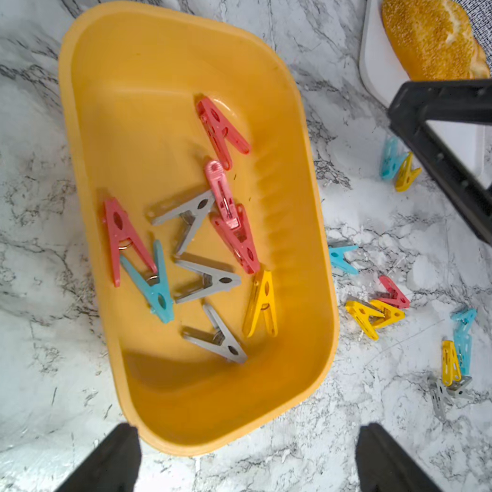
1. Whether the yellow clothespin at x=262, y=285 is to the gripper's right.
yes
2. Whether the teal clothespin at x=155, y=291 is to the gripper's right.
no
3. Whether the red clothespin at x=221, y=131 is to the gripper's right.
no
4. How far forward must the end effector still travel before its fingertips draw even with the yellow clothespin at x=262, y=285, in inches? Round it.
7
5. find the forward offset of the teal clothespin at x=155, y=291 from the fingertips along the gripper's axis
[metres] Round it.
0.12
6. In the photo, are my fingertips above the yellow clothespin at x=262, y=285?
no
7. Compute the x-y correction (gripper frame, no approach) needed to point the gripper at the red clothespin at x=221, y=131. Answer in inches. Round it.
left by 1 and up by 2
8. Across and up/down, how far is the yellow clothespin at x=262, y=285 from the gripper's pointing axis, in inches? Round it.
right by 1 and down by 2
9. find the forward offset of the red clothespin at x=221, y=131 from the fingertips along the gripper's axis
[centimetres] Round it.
21
